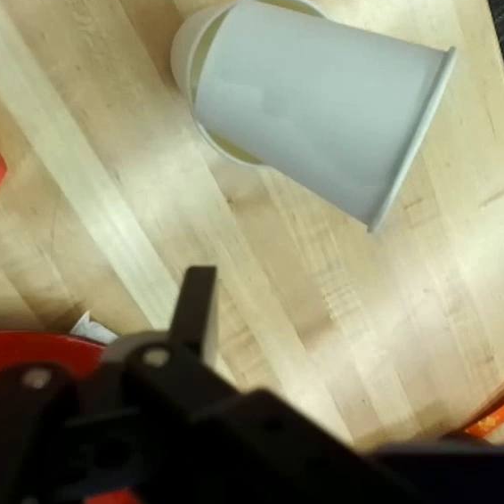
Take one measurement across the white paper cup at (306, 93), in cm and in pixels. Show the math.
Physical size ≈ 9.3 cm
Edges: (207, 51), (421, 143)
Size in the image = √((421 - 207)² + (143 - 51)²) = 233 px
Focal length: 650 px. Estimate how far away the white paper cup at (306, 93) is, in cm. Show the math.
Distance = focal length × physical size / size in the image = 650 × 9.3 / 233 = 25.9 cm
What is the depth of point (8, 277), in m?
0.373
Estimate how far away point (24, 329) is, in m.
0.387
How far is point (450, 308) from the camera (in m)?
0.493
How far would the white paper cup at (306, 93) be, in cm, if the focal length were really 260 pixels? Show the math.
Distance = focal length × physical size / size in the image = 260 × 9.3 / 233 = 10.4 cm
